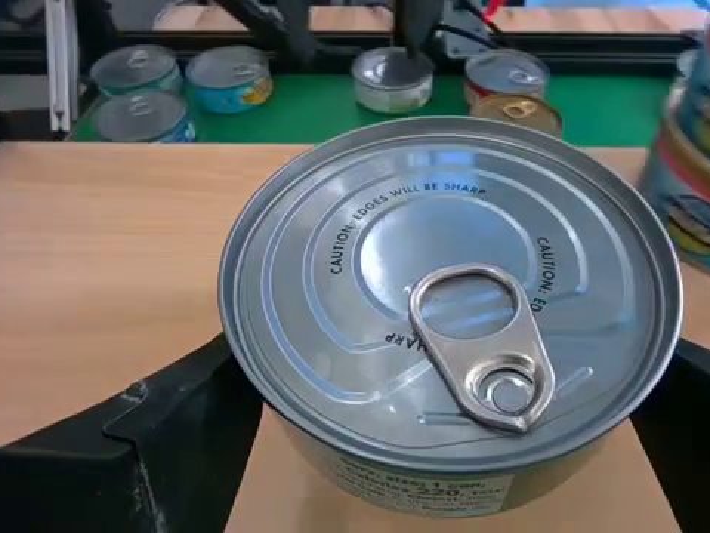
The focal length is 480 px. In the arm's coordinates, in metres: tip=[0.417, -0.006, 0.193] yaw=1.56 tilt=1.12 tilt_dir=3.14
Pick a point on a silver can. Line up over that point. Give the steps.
Silver can: at (448, 283)
Going straight down, the gripper lands at: (453, 349)
Offset right in the picture: about -0.002 m
Offset up in the picture: about -0.002 m
Picture right, in the arm's axes = (cos(yaw), sin(yaw)) = (cos(1.56), sin(1.56)) = (0.011, 1.000)
Picture up, in the arm's axes = (-sin(yaw), cos(yaw)) = (-1.000, 0.011)
Move = offset right * picture right + offset up * picture up = -0.002 * (0.011, 1.000) + (-0.002) * (-1.000, 0.011) = (0.002, -0.002) m
Goal = tip + move = (0.417, -0.006) + (0.002, -0.002) = (0.419, -0.008) m
Length of the move = sqrt(0.002^2 + (-0.002)^2) = 0.003 m
Already lined up (within 0.02 m)? 0.003 < 0.02, so yes
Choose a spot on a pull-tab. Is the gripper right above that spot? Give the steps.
Pull-tab: at (494, 367)
Going straight down, the gripper lands at: (453, 349)
Offset right in the picture: about 0.004 m
Offset up in the picture: about -0.019 m
Picture right, in the arm's axes = (cos(yaw), sin(yaw)) = (cos(1.56), sin(1.56)) = (0.011, 1.000)
Picture up, in the arm's axes = (-sin(yaw), cos(yaw)) = (-1.000, 0.011)
Move = offset right * picture right + offset up * picture up = 0.004 * (0.011, 1.000) + (-0.019) * (-1.000, 0.011) = (0.019, 0.004) m
Goal = tip + move = (0.417, -0.006) + (0.019, 0.004) = (0.436, -0.002) m
Length of the move = sqrt(0.019^2 + 0.004^2) = 0.019 m
Lined up (within 0.02 m)? 0.019 < 0.02, so yes
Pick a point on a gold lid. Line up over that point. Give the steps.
Gold lid: at (521, 110)
Going straight down, the gripper lands at: (453, 349)
Offset right in the picture: about 0.094 m
Offset up in the picture: about 0.361 m
Picture right, in the arm's axes = (cos(yaw), sin(yaw)) = (cos(1.56), sin(1.56)) = (0.011, 1.000)
Picture up, in the arm's axes = (-sin(yaw), cos(yaw)) = (-1.000, 0.011)
Move = offset right * picture right + offset up * picture up = 0.094 * (0.011, 1.000) + 0.361 * (-1.000, 0.011) = (-0.360, 0.098) m
Goal = tip + move = (0.417, -0.006) + (-0.360, 0.098) = (0.057, 0.092) m
Length of the move = sqrt((-0.360)^2 + 0.098^2) = 0.373 m
Already lined up (within 0.02 m)? 0.373 >= 0.02, so no
